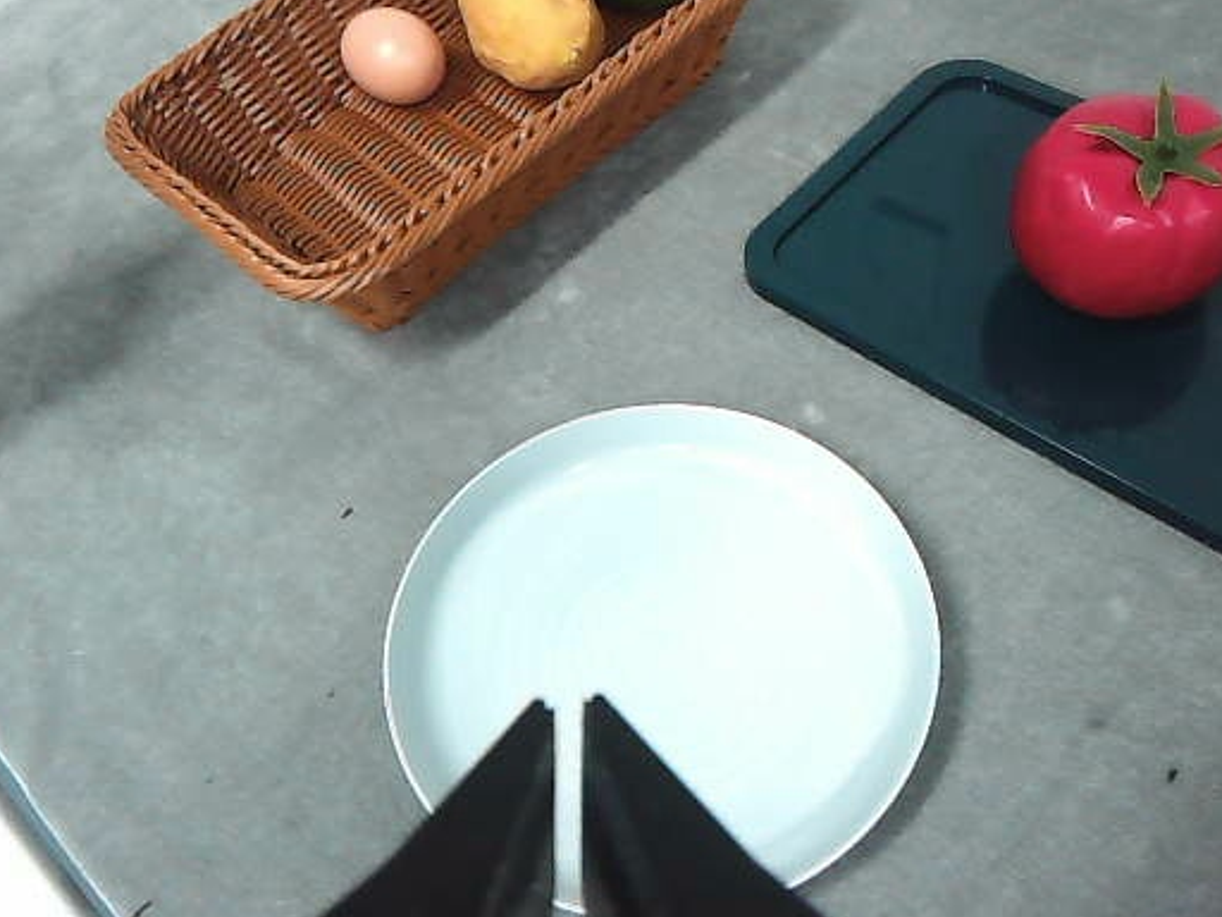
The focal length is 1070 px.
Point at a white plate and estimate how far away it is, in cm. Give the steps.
Position in the image: (683, 562)
Endpoints: (386, 682), (936, 620)
Size in pixels = sqrt((936 - 386)^2 + (682 - 620)^2) = 553 px
Real size ≈ 18.4 cm
Depth = focal length * real size / size in pixels = 1070 * 18.4 / 553 = 35.6 cm
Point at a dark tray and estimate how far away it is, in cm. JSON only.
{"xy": [1177, 411], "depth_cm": 38.3}
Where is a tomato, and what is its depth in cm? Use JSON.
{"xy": [1142, 192], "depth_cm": 36.0}
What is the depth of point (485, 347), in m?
0.466
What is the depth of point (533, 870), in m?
0.097
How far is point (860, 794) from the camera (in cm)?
32.9
